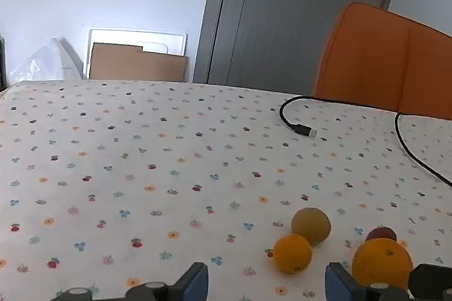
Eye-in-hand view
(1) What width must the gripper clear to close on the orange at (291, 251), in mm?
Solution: 24 millimetres
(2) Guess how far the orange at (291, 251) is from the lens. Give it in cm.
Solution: 20.9 centimetres
